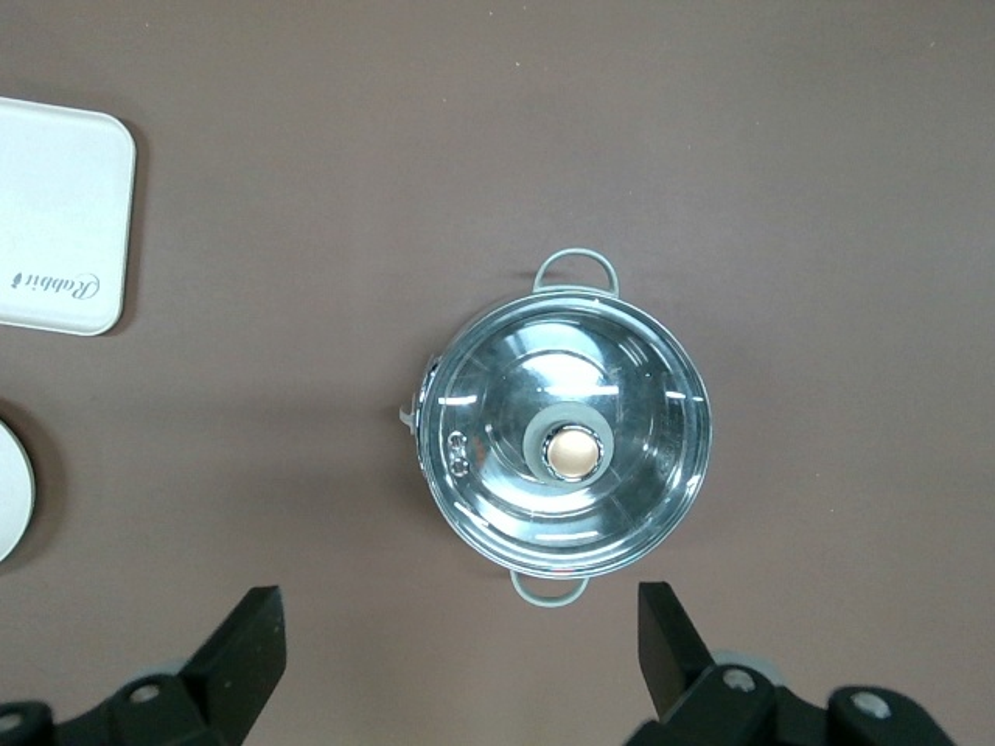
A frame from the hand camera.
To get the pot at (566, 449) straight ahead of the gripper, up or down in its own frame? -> down
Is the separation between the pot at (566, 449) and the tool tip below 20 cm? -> no
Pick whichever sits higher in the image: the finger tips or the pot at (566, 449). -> the pot at (566, 449)
